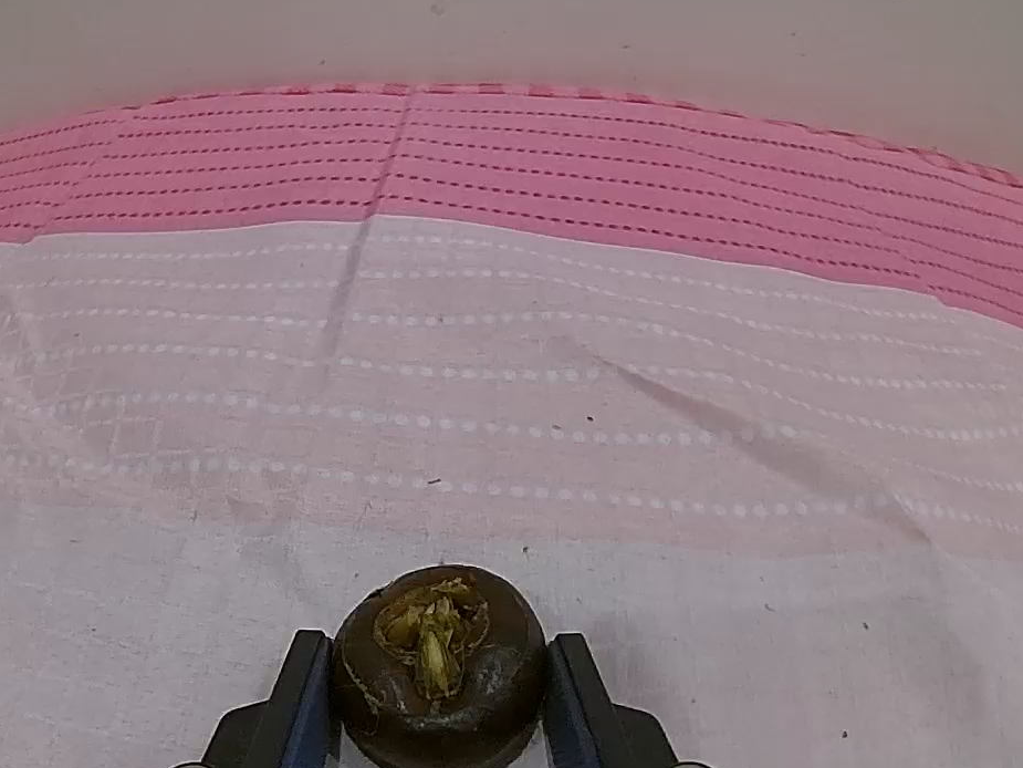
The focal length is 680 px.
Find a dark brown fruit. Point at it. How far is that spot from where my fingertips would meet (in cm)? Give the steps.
Where the fingertips would meet: pixel (443, 666), depth ≈ 12.9 cm
Dark brown fruit: pixel (438, 665), depth ≈ 10.4 cm
Ahead = object depth - fingertip depth = 10.4 - 12.9 = -2.5 cm
Right of the fingertips ≈ -0.1 cm
Down from the fingertips ≈ -0.7 cm
Straight-line distance = √(ahead² + right² + down²) = √((-2.5)² + (-0.1)² + (-0.7)²) = 2.6 cm
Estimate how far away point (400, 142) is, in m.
0.27
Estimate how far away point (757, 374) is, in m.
0.18
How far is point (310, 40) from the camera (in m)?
0.30
